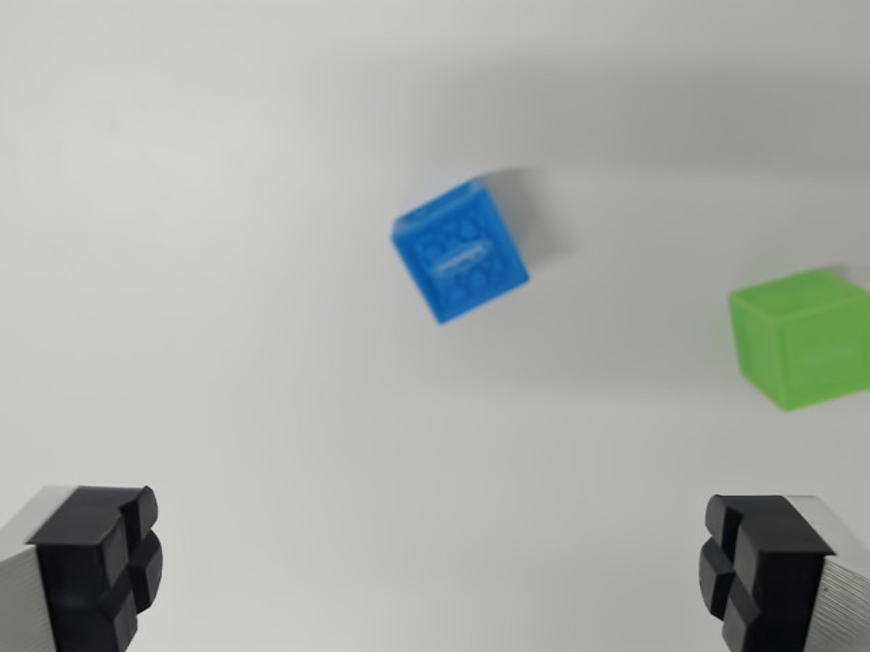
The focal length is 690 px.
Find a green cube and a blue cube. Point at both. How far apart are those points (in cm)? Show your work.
Green cube: at (802, 340), depth ≈ 36.9 cm
Blue cube: at (461, 251), depth ≈ 34.9 cm
Difference in the image plane ≈ 18.8 cm
Depth difference = 36.9 − 34.9 = 2.0 cm
Straight-line distance = √(difference in the image plane² + depth difference²) = √(18.8² + 2.0²) = 18.9 cm
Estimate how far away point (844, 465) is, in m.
0.449
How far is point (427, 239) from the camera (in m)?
0.346
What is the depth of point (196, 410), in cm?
42.8
